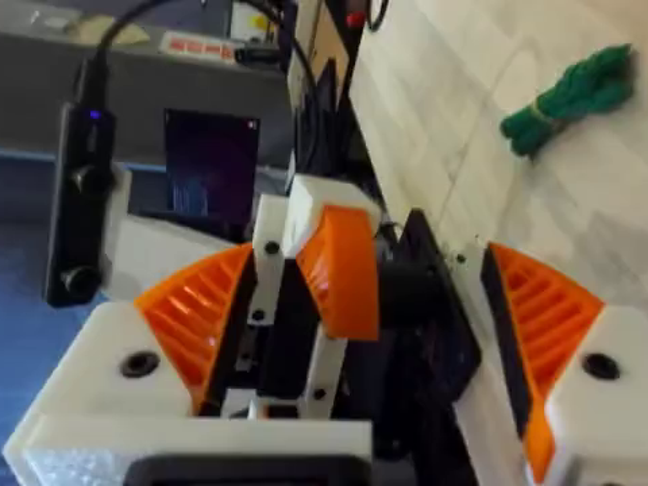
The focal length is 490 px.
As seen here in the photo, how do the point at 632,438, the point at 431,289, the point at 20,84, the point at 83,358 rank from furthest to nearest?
the point at 20,84 → the point at 431,289 → the point at 83,358 → the point at 632,438

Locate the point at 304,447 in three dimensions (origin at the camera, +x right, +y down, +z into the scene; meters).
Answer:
(-0.004, 0.048, 0.118)

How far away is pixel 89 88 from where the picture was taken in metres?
0.292

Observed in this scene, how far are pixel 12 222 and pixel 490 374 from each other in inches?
114.53

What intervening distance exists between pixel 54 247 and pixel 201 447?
0.764 ft

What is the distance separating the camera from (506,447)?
35.1cm

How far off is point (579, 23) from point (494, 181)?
0.423 feet

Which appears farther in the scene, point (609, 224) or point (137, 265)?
point (137, 265)

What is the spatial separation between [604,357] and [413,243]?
38.3 cm

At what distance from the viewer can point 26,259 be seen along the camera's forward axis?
261.2cm

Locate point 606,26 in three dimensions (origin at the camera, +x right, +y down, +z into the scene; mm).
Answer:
(170, -131, 285)

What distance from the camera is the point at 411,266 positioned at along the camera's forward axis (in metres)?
0.473

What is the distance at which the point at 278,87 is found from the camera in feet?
10.277

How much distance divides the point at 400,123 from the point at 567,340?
50.1cm

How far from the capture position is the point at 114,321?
0.539 ft

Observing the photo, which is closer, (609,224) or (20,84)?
(609,224)

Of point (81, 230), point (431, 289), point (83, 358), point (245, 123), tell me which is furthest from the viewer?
point (245, 123)

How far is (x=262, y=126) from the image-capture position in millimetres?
3087

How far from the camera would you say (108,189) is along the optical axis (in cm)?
30.3

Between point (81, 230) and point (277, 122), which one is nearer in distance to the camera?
point (81, 230)

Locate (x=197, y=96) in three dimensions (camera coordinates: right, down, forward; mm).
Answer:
(-767, -897, 3063)

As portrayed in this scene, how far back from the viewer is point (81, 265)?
1.040ft

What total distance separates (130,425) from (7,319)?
2727 mm
